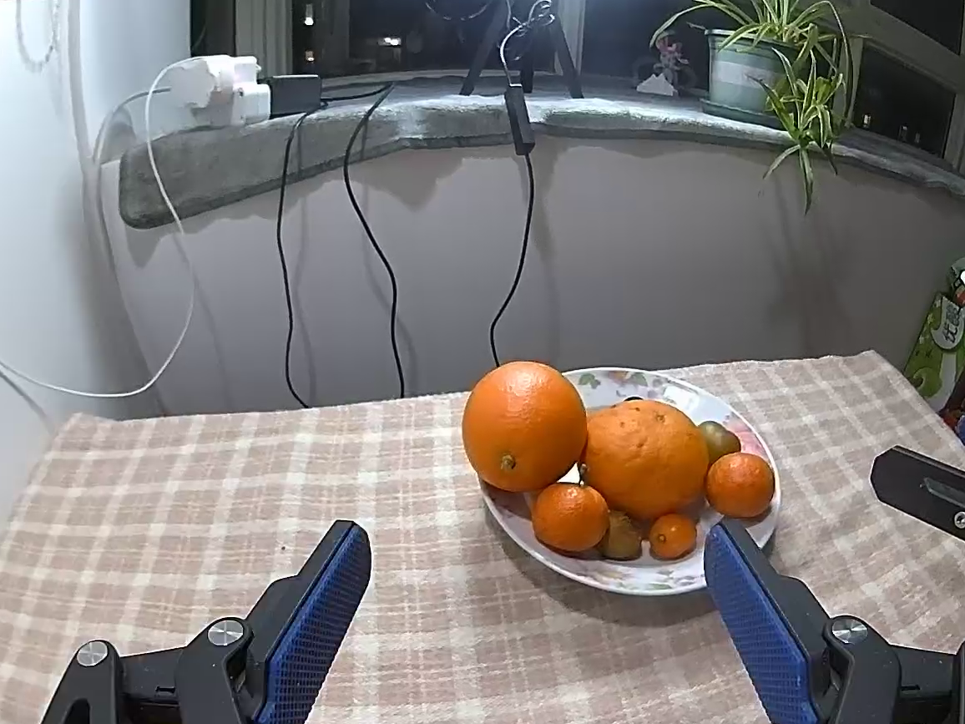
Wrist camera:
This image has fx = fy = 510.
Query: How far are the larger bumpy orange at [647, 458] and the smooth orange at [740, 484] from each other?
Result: 5.2 cm
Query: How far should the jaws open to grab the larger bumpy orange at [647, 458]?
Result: 6.7 cm
